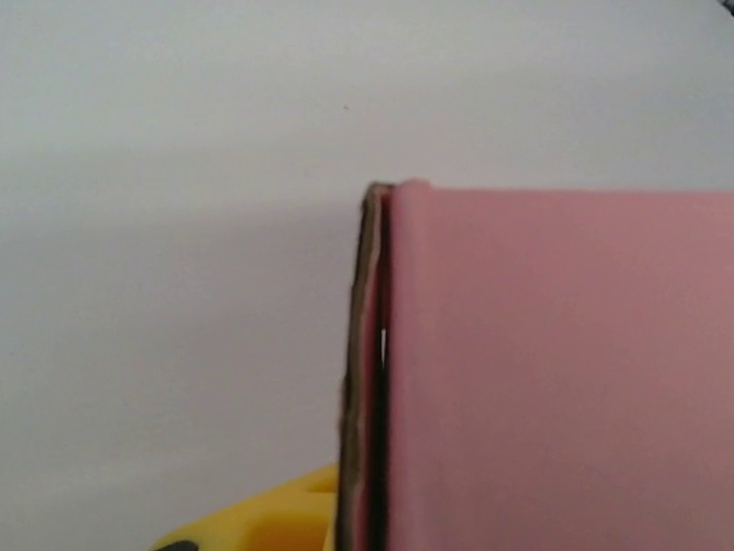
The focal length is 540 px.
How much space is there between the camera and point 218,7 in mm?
368

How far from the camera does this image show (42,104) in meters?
0.284

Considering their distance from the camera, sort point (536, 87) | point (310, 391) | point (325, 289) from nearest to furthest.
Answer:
point (310, 391) < point (325, 289) < point (536, 87)

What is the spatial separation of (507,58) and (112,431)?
383 millimetres

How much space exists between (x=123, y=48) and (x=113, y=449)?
236 millimetres

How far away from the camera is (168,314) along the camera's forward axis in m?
0.239

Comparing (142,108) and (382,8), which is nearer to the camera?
(142,108)

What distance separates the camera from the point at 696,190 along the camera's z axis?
1.301 feet

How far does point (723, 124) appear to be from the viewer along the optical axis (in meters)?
0.462

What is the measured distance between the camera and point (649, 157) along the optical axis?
40.4 cm

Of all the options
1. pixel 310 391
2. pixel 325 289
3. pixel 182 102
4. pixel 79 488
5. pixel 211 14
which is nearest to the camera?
pixel 79 488

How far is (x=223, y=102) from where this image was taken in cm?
32.0

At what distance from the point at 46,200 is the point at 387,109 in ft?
0.674

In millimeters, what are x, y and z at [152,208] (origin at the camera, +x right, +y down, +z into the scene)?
(-105, -33, 266)

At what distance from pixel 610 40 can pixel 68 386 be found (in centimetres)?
51.2

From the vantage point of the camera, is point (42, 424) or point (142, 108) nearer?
point (42, 424)

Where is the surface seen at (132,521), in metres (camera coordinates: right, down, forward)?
(-0.084, 0.088, 0.192)

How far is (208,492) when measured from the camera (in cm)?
20.4

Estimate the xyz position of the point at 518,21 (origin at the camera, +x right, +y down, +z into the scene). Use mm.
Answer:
(132, -220, 466)

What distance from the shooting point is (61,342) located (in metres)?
0.220

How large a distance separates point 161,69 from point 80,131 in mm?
67

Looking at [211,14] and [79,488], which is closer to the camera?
[79,488]

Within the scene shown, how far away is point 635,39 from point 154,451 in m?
0.537
